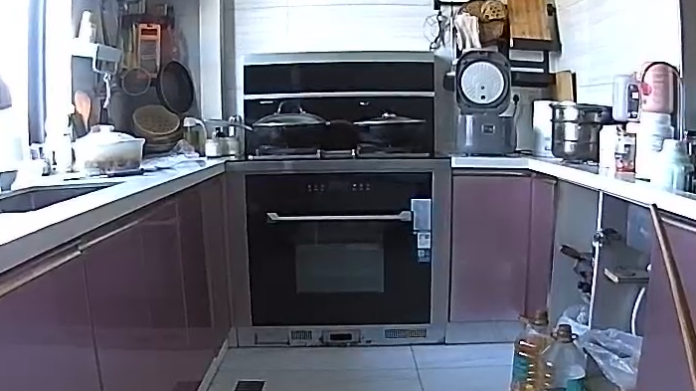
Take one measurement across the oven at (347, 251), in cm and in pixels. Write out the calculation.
Actual size ≈ 87.9 cm
Endpoints: (235, 252), (449, 251)
Apparent size = √((449 − 235)² + (252 − 251)²) = 214 px
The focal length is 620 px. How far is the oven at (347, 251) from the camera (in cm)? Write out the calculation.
Distance = focal length × actual size / apparent size = 620 × 87.9 / 214 = 254.7 cm
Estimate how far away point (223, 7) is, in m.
2.74
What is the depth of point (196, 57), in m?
2.80
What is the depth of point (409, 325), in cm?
260.0
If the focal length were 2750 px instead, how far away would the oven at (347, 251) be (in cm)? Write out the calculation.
Distance = focal length × actual size / apparent size = 2750 × 87.9 / 214 = 1129.6 cm
